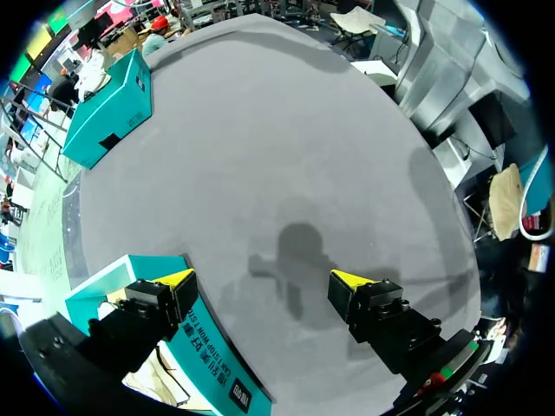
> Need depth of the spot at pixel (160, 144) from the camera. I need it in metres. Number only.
0.359
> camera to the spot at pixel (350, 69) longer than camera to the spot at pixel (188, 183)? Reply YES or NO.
YES
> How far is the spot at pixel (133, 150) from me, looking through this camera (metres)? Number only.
0.364
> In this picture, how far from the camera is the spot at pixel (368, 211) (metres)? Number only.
0.297
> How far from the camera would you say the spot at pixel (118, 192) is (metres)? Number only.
0.337
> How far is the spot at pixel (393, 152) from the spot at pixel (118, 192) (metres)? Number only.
0.650
